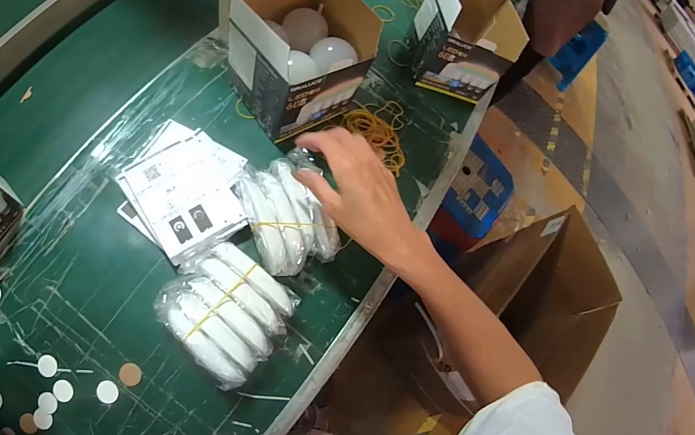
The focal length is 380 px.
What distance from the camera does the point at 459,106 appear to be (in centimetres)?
61.5

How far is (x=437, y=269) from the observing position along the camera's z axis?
34.3 cm

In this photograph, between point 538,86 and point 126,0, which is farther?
point 538,86

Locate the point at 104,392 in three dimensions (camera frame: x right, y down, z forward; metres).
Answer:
(-0.256, 0.189, 0.321)

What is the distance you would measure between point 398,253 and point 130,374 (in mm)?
305

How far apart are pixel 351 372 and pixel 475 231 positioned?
1.861 ft

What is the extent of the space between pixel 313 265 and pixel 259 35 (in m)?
0.268

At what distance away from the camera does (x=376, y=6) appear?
2.138ft

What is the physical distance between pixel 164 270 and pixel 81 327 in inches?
4.69

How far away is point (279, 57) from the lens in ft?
1.162

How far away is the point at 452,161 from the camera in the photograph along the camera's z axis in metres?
0.559

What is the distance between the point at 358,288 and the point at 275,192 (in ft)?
0.490

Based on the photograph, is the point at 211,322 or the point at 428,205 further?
the point at 428,205

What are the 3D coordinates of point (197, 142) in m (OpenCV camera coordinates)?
(-0.170, -0.091, 0.416)

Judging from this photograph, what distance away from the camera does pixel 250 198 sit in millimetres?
390

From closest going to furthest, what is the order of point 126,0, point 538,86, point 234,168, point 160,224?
point 160,224 → point 234,168 → point 126,0 → point 538,86

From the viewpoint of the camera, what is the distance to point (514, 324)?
1.020 m

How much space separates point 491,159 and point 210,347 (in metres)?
0.851

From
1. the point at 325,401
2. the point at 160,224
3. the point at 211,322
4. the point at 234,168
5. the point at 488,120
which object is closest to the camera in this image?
the point at 211,322

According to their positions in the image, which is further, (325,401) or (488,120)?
(488,120)

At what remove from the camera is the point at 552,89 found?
6.144ft

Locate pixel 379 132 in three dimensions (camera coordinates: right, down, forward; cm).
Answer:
(4.7, -11.8, 52.5)

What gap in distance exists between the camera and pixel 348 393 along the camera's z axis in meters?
1.083
